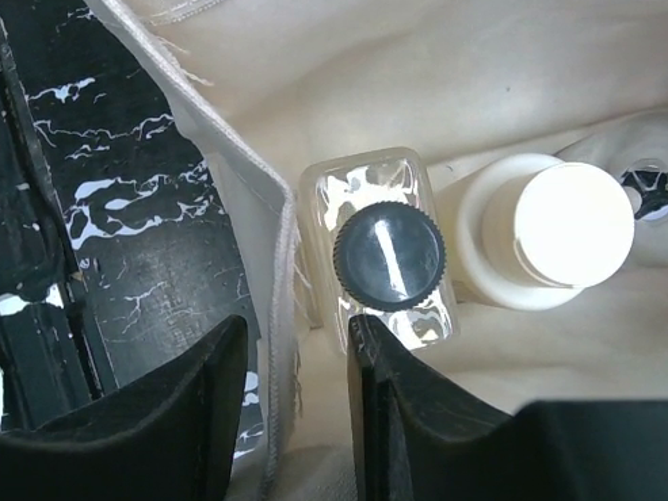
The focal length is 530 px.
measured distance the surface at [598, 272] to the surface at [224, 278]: 22.0 centimetres
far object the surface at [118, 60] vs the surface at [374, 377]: the surface at [118, 60]
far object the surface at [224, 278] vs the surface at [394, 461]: the surface at [224, 278]
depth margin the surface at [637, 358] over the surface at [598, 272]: 7.5 centimetres
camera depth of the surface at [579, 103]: 33.3 centimetres
